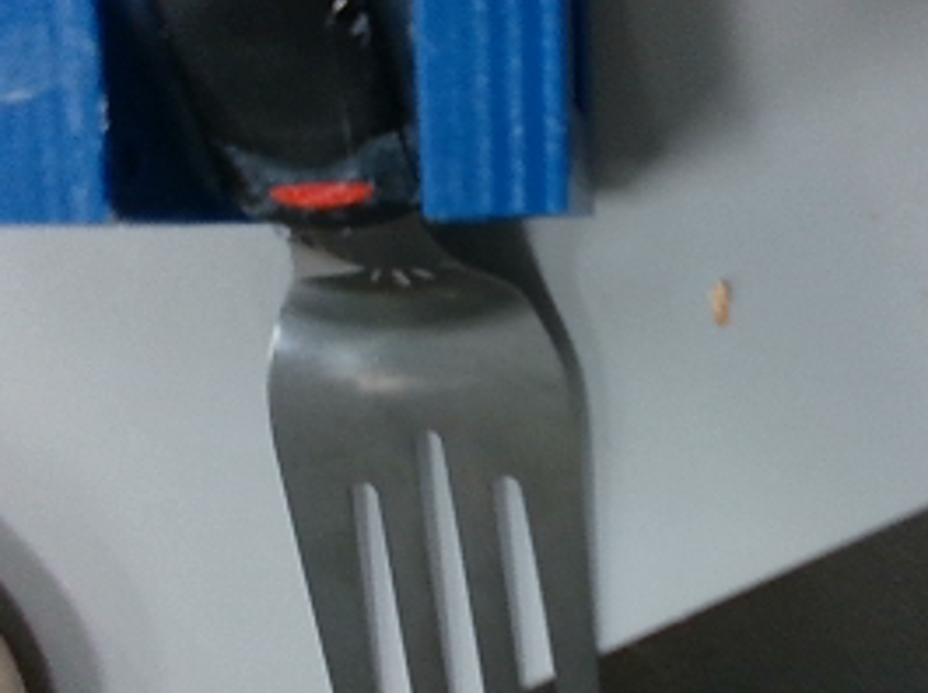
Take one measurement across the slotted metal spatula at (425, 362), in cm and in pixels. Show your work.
Actual size ≈ 3.9 cm
Endpoints: (270, 405), (543, 331)
Size in the image = √((543 − 270)² + (405 − 331)²) = 283 px
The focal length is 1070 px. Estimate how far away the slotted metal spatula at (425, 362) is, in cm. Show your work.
Distance from the camera = focal length × actual size / size in the image = 1070 × 3.9 / 283 = 14.7 cm
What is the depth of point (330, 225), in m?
0.11
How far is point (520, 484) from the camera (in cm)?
15.0
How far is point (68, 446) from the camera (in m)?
0.15
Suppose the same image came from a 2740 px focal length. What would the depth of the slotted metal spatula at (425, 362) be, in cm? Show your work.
Distance from the camera = focal length × actual size / size in the image = 2740 × 3.9 / 283 = 37.8 cm
